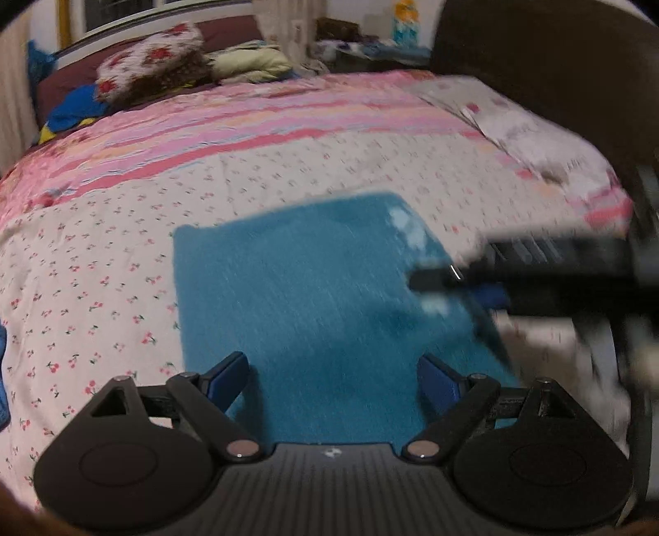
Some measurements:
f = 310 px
(1) Can you tell if pixel (334, 367) is more than 30 cm away from the camera?
Solution: no
(2) Straight-line distance, pixel (415, 155) to pixel (157, 128)?
Solution: 62.5 cm
(3) Which is the more faraway one, pixel (288, 300) or pixel (415, 155)?
Solution: pixel (415, 155)
(4) Tell me how far into the scene pixel (329, 29) sits, measured from the camera.
Solution: 142.6 cm
(5) Give the depth of pixel (157, 128) relative to the camera.
Solution: 60.8 cm
(6) From the camera, how far is pixel (162, 312)?
Solution: 26.4 cm
(7) Could you check if pixel (356, 362) is closer to the camera than 33 cm?
Solution: yes
(8) How far is pixel (334, 367) located from pixel (288, 300)?
Solution: 5.3 cm
